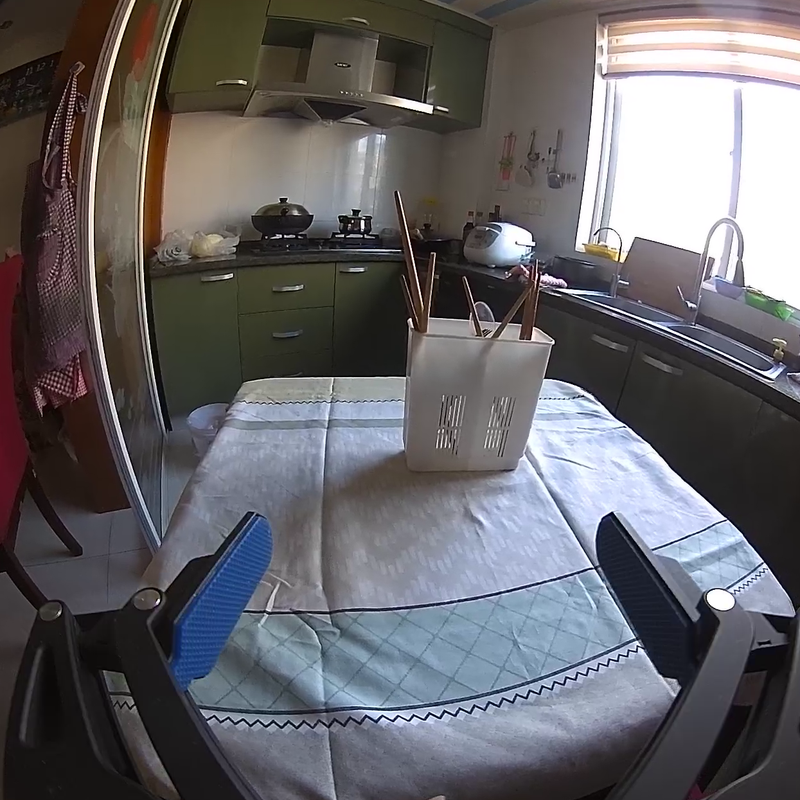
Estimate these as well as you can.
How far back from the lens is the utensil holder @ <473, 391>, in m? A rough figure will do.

0.39 m

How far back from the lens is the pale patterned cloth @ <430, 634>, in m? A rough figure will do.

0.25 m

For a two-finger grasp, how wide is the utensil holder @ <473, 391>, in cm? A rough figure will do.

14 cm

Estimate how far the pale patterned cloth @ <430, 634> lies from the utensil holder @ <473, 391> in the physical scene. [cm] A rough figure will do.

23 cm

